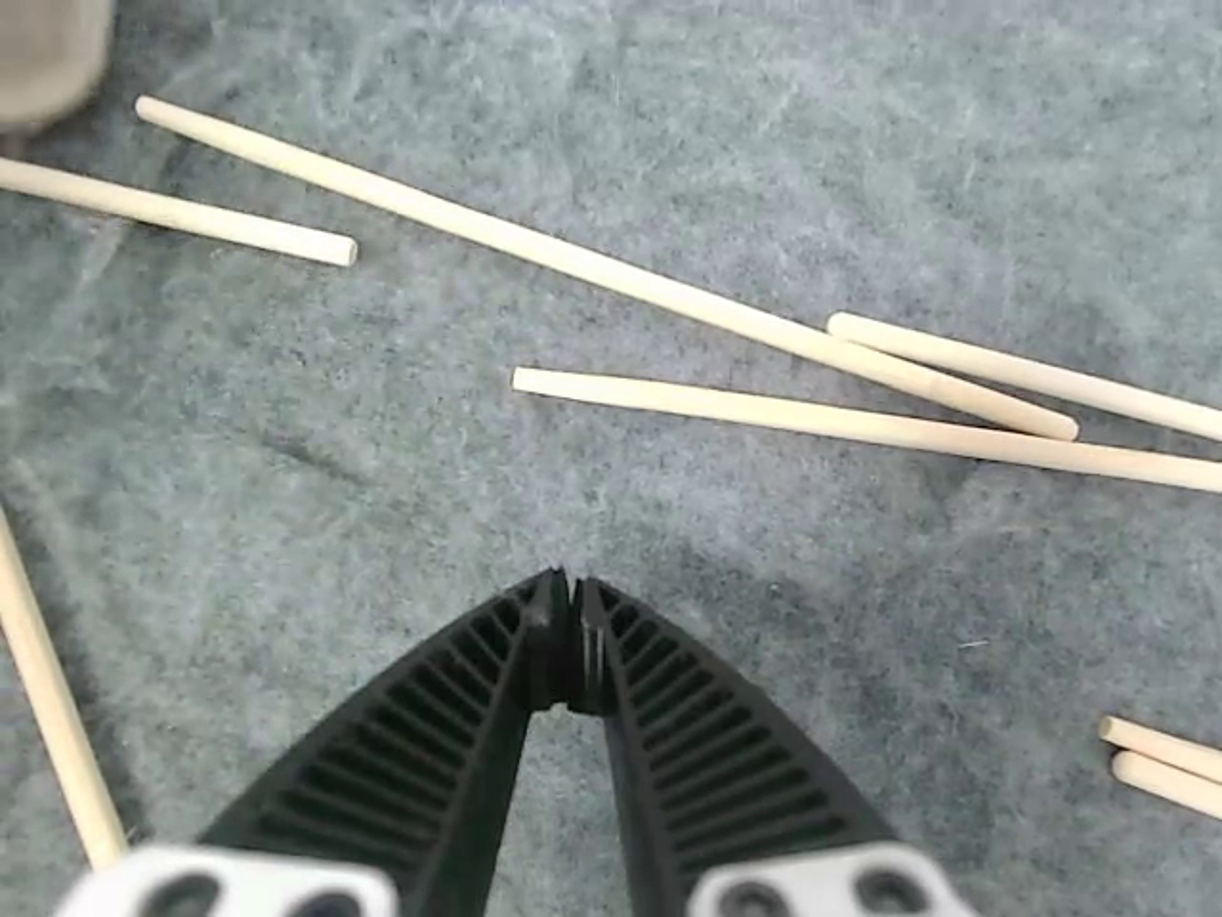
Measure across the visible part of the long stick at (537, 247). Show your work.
Actual size ≈ 20.0 cm
Endpoints: (137, 107), (1076, 436)
Size in pixels = √((1076 − 137)² + (436 − 107)²) = 995 px
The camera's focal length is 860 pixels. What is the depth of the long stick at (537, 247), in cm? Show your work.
Depth = focal length × actual size ÷ size in pixels = 860 × 20.0 ÷ 995 = 17.3 cm
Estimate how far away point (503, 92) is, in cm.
18.5
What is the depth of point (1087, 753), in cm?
15.2
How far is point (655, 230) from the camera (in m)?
0.178
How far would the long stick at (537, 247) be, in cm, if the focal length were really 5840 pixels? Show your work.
Depth = focal length × actual size ÷ size in pixels = 5840 × 20.0 ÷ 995 = 117.4 cm
